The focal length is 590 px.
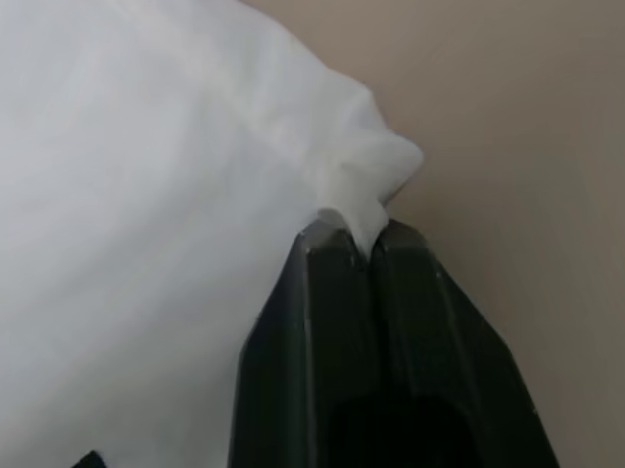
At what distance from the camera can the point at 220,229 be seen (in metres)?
0.098

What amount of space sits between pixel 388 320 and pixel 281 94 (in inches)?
1.98

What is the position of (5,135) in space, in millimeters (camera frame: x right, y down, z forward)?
(-58, -19, 107)

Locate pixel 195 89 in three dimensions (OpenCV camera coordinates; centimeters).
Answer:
(-2.1, -2.6, 10.4)

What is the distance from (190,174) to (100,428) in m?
0.043

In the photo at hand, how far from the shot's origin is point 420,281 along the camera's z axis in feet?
0.235

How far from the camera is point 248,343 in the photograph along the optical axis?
0.069 meters

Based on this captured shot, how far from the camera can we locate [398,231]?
83 millimetres

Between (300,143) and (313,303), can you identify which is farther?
(300,143)

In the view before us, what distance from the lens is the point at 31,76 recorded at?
11.0cm

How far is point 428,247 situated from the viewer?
79mm

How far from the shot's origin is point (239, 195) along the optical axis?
0.324 feet

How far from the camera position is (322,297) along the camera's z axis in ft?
0.226

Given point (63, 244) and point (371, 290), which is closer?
point (371, 290)

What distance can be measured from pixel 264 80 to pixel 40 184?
4.5 centimetres

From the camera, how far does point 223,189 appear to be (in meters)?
0.099

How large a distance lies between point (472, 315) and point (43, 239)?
7.3cm

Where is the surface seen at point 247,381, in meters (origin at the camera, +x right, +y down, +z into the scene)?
(-0.007, 0.016, 0.065)

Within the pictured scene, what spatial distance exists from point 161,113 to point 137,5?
0.024 metres

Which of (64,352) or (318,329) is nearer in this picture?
(318,329)

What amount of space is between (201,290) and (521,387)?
51mm
